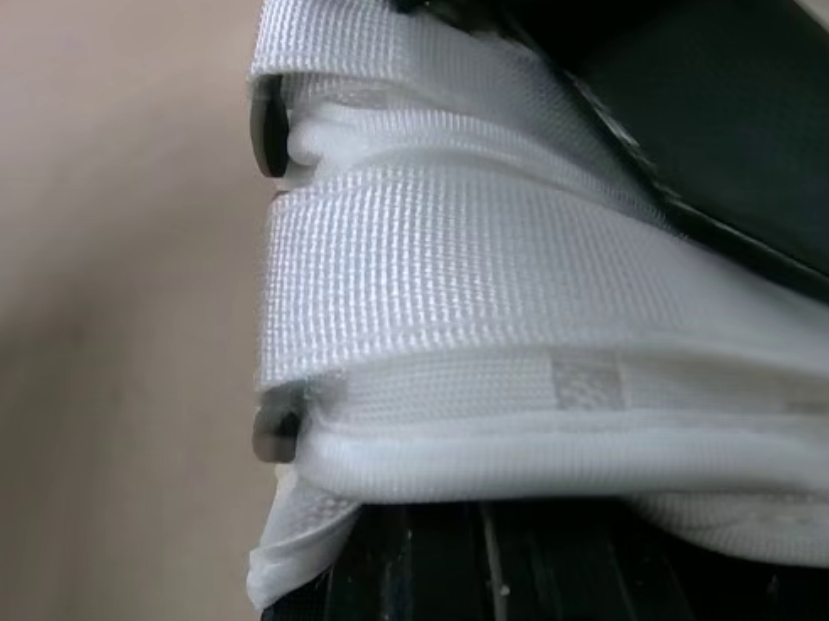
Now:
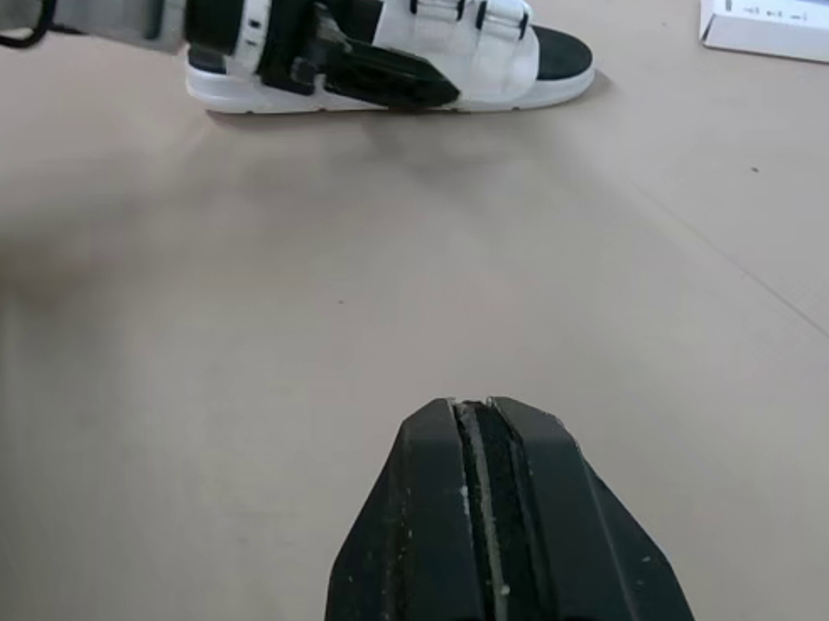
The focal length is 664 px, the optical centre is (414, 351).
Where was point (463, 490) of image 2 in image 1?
on the gripper
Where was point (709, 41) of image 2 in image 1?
out of view
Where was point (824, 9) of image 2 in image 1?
out of view
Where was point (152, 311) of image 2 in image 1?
[176, 146]
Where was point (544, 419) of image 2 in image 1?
on the gripper
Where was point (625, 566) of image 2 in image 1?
on the gripper
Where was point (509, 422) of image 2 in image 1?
on the gripper
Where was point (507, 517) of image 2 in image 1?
on the gripper
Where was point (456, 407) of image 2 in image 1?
on the gripper
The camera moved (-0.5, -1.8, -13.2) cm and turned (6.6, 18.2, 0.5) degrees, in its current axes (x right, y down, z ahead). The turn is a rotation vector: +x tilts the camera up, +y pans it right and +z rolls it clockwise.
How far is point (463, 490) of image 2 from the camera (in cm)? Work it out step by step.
Match in image 1: it moves with the camera, so can't triangulate
Estimated depth: about 6.8 cm
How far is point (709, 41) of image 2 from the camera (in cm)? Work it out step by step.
Match in image 1: out of view, so can't triangulate
Estimated depth: about 49.7 cm
